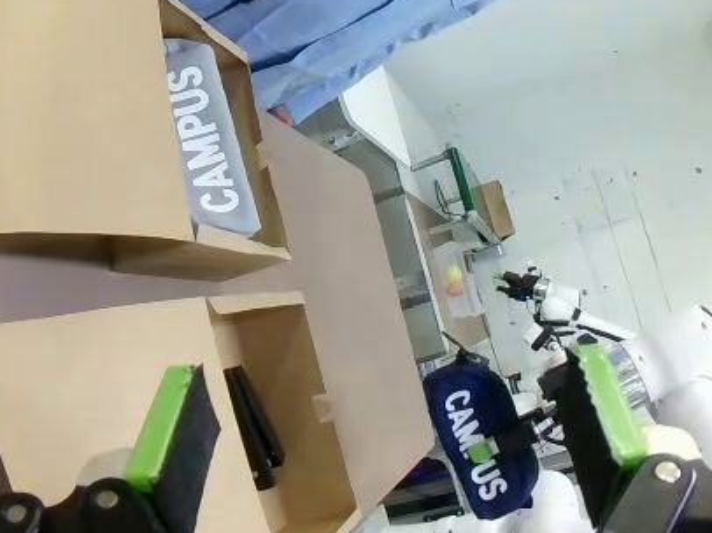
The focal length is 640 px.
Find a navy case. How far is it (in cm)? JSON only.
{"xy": [483, 423], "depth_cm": 75.0}
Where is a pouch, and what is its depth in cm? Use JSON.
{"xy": [213, 141], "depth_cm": 54.1}
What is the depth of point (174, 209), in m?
0.454
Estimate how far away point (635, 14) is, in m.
3.212
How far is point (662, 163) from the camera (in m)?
3.427
